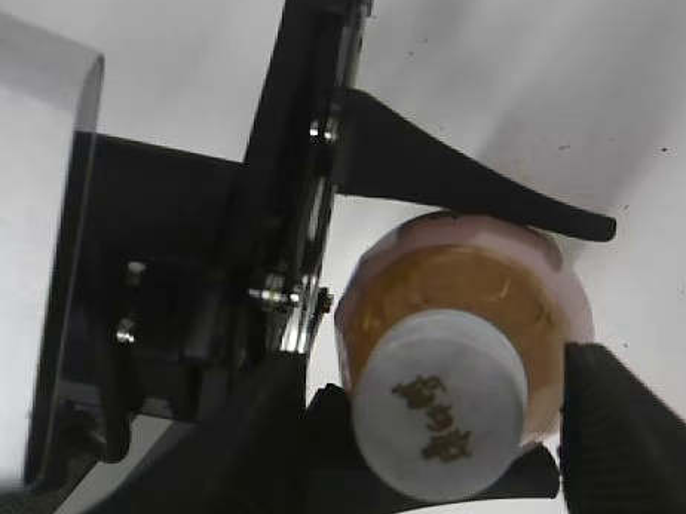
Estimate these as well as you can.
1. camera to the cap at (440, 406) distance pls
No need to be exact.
The camera is 11 centimetres from the cap at (440, 406).
